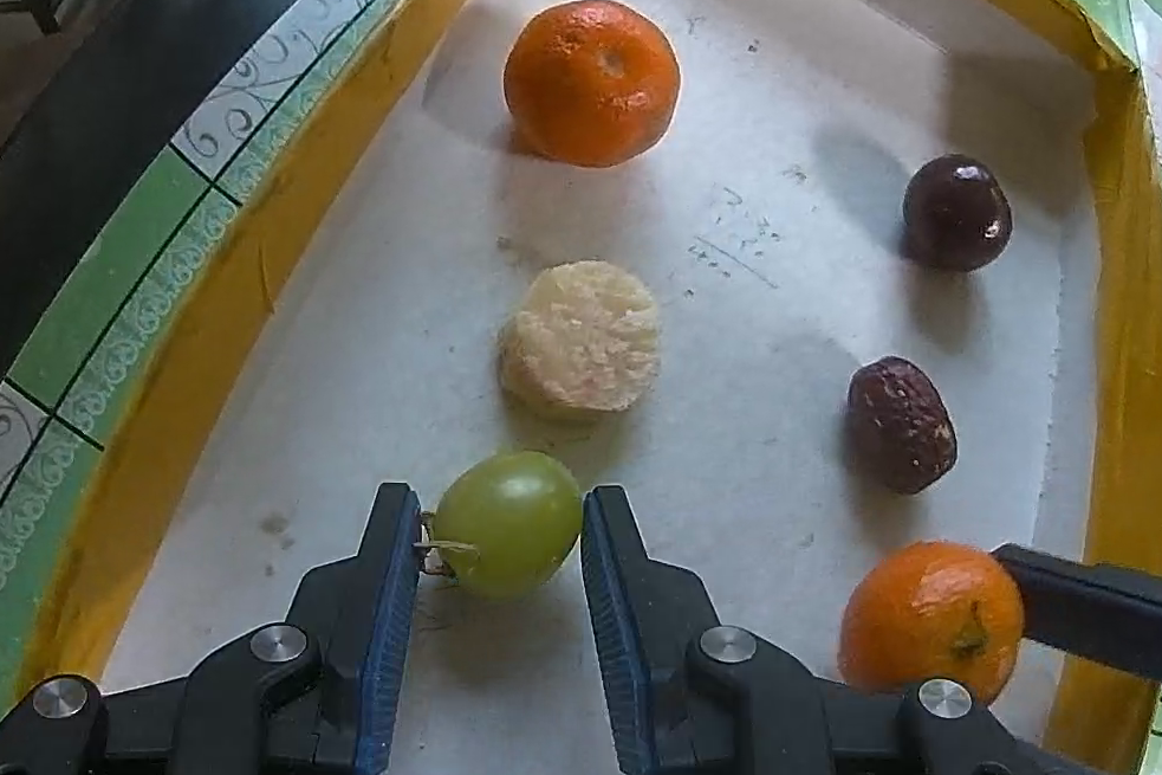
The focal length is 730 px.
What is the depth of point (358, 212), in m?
0.151
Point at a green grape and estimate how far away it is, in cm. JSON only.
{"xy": [508, 516], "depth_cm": 11.6}
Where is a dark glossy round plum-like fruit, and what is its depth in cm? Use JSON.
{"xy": [955, 217], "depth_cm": 14.7}
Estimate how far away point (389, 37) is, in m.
0.125
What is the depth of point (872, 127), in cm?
17.5
